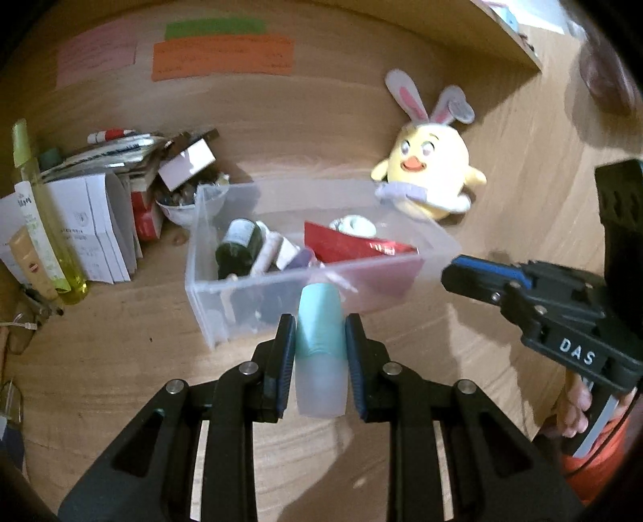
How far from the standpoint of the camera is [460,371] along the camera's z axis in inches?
7.91

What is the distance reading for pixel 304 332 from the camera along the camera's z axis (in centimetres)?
11.4

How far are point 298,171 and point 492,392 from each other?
1.410ft

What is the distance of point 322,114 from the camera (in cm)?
36.0

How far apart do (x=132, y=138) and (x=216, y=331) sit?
26.9 centimetres

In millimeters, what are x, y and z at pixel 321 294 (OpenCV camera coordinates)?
(0, 18, 133)

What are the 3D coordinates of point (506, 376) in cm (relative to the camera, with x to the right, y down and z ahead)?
(20.4, 12.9, 19.4)

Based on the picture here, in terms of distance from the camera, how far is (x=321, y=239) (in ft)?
0.88

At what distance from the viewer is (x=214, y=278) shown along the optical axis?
227 mm

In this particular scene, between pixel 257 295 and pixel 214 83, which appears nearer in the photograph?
pixel 257 295

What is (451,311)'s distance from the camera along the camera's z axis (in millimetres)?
265

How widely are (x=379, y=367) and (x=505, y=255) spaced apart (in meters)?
0.41

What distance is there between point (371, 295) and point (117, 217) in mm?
276

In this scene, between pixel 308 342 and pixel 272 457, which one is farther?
pixel 272 457

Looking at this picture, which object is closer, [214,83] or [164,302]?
[164,302]

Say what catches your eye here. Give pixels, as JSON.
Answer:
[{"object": "clear plastic bin", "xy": [209, 305]}]

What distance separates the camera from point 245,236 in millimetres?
246

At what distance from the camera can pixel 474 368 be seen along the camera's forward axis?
20.4 centimetres
